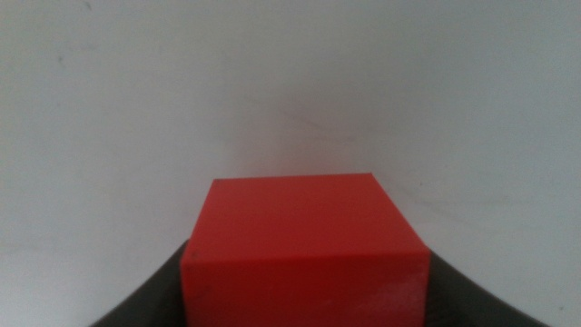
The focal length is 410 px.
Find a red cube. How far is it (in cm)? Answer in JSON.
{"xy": [305, 257], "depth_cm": 8.5}
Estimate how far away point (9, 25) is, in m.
0.130
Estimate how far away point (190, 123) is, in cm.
14.2
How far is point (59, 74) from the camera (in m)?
0.136
